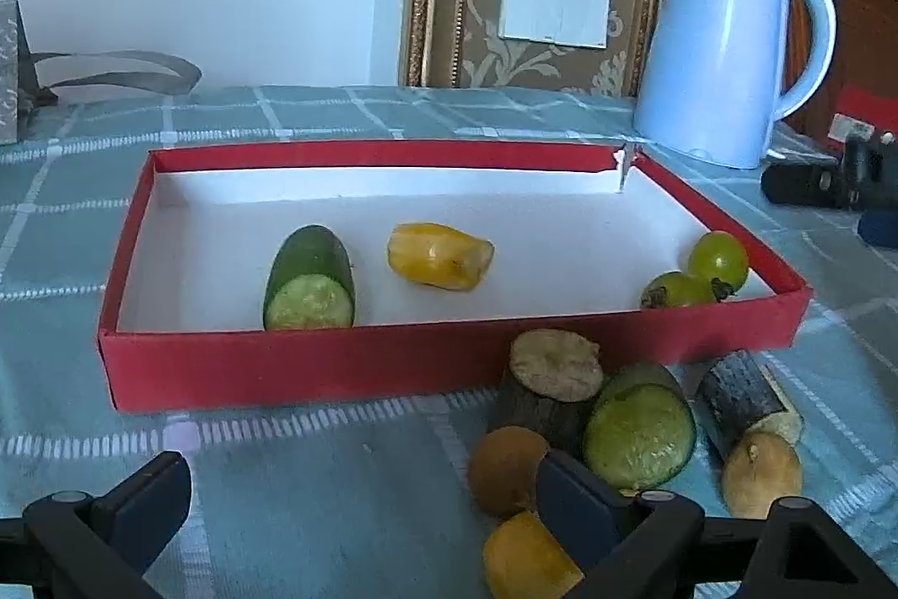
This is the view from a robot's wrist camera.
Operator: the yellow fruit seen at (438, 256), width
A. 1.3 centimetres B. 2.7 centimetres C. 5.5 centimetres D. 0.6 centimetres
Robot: B
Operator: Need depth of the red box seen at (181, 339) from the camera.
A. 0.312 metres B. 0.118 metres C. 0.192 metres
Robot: C
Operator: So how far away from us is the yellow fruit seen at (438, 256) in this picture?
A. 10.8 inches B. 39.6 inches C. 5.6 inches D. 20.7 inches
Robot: A
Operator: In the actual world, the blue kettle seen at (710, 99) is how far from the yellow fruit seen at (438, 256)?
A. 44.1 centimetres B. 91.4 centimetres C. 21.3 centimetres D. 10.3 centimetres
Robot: A
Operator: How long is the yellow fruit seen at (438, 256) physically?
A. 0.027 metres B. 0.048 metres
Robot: B
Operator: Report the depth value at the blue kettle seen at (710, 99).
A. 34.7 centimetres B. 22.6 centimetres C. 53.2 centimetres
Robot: C
